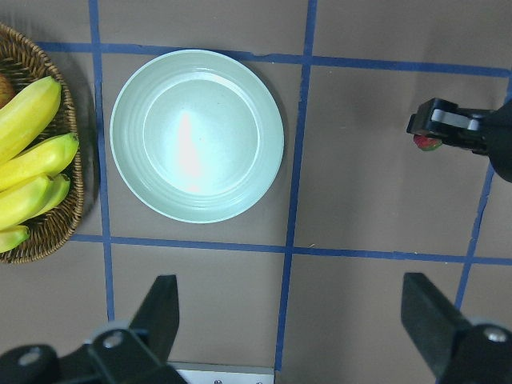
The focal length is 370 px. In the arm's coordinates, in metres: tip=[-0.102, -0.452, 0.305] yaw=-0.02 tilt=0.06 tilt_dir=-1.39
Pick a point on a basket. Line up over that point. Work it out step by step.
Basket: pixel (26, 64)
Where the gripper would land: (274, 158)
Offset right in the picture: about -0.276 m
Offset up in the picture: about 0.110 m
Picture right, in the arm's axes = (cos(yaw), sin(yaw)) = (cos(-0.02), sin(-0.02)) = (1.000, -0.020)
Picture up, in the arm's axes = (-sin(yaw), cos(yaw)) = (0.020, 1.000)
Move = offset right * picture right + offset up * picture up = -0.276 * (1.000, -0.020) + 0.110 * (0.020, 1.000) = (-0.274, 0.116) m
New position = tip + move = (-0.102, -0.452) + (-0.274, 0.116) = (-0.376, -0.336) m
Length of the move = sqrt((-0.274)^2 + 0.116^2) = 0.298 m
Lined up before moving (within 0.02 m)? 0.298 >= 0.02, so no
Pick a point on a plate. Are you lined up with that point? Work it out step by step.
Plate: pixel (198, 139)
Where the gripper would land: (274, 158)
Offset right in the picture: about -0.090 m
Offset up in the picture: about 0.022 m
Picture right, in the arm's axes = (cos(yaw), sin(yaw)) = (cos(-0.02), sin(-0.02)) = (1.000, -0.020)
Picture up, in the arm's axes = (-sin(yaw), cos(yaw)) = (0.020, 1.000)
Move = offset right * picture right + offset up * picture up = -0.090 * (1.000, -0.020) + 0.022 * (0.020, 1.000) = (-0.090, 0.024) m
New position = tip + move = (-0.102, -0.452) + (-0.090, 0.024) = (-0.192, -0.428) m
Length of the move = sqrt((-0.090)^2 + 0.024^2) = 0.093 m
Lined up (within 0.02 m)? 0.093 >= 0.02, so no
